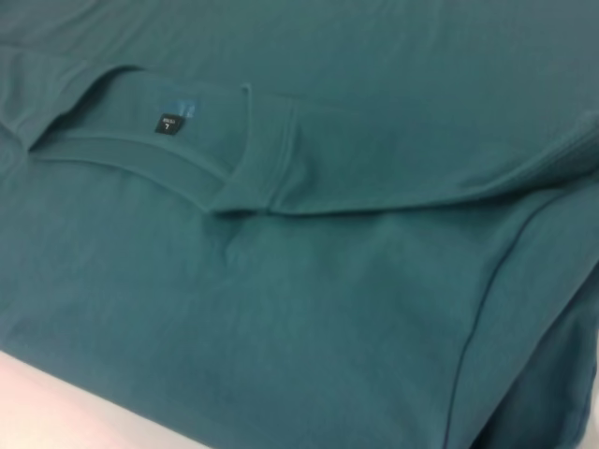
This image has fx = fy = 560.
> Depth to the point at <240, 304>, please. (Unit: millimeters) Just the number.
272
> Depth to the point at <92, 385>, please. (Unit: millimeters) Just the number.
272
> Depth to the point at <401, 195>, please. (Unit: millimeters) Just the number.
285
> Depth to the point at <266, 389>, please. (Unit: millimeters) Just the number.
246
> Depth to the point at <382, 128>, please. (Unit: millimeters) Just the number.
317
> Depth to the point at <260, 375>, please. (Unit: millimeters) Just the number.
250
